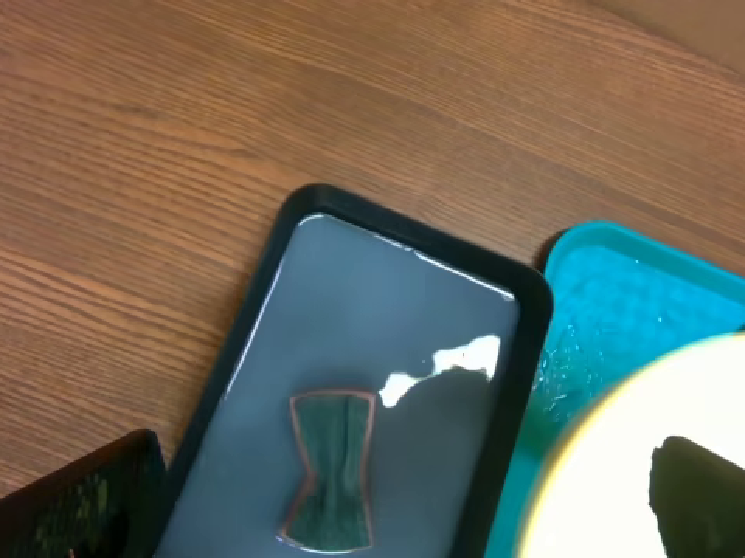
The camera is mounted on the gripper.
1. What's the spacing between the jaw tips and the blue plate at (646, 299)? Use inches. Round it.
Distance is 14in.
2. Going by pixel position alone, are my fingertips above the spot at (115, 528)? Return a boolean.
True.
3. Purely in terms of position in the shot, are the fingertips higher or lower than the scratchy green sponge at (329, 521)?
In the shot, the fingertips appear higher than the scratchy green sponge at (329, 521).
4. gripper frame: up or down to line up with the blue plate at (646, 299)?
Go down.
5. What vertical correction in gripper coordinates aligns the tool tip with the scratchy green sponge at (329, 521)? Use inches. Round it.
It's 8in down.
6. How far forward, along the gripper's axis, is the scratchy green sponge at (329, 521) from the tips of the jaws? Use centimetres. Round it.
I'd say 14cm.
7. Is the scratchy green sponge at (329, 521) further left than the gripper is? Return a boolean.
true
